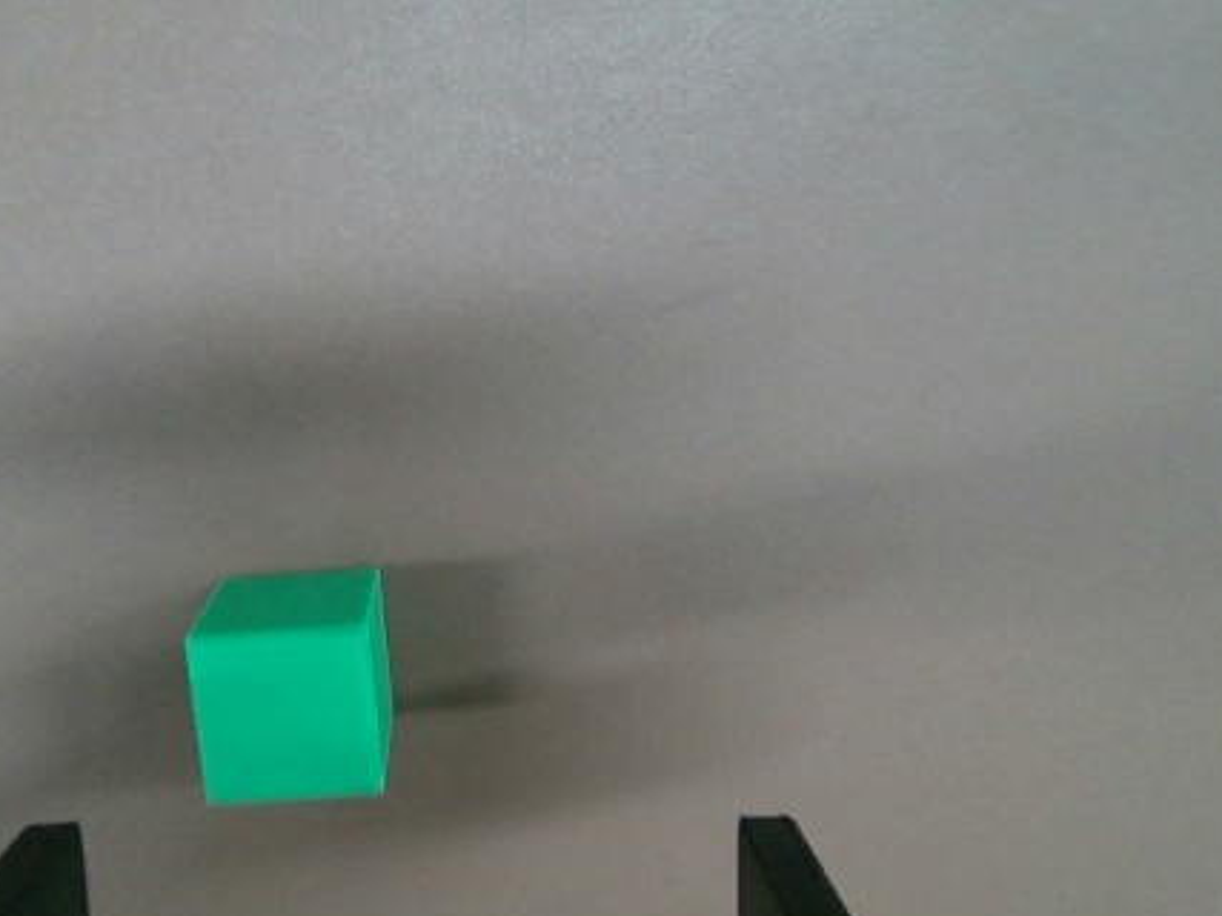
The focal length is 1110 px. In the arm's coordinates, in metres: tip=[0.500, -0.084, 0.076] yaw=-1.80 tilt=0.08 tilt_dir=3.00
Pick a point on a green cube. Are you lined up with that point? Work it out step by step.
Green cube: pixel (287, 648)
Spot straight below the gripper: (431, 643)
Gap right in the picture ≈ -0.025 m
Gap up in the picture ≈ 0.012 m
Picture right, in the arm's axes = (cos(yaw), sin(yaw)) = (cos(-1.80), sin(-1.80)) = (-0.227, -0.974)
Picture up, in the arm's axes = (-sin(yaw), cos(yaw)) = (0.974, -0.227)
Move = gap right × picture right + gap up × picture up = -0.025 × (-0.227, -0.974) + 0.012 × (0.974, -0.227) = (0.017, 0.022) m
Target = tip + move = (0.500, -0.084) + (0.017, 0.022) = (0.517, -0.062) m
Length of the move = √(0.017² + 0.022²) = 0.028 m
Lined up (within 0.02 m)? 0.028 ≥ 0.02, so no
